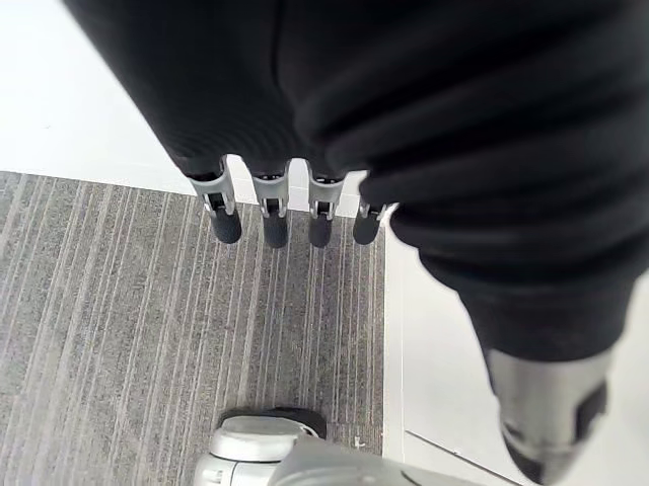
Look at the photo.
camera depth of the grey striped floor at column 102, row 305 (centimetres): 54
range to the surface at column 460, row 321 (centimetres): 40
lens-to-surface at column 211, row 395 distance (centimetres): 53
the surface at column 431, row 359 depth value (centimetres): 45
camera-nearest of the surface at column 606, row 469 and the surface at column 327, row 381: surface at column 606, row 469
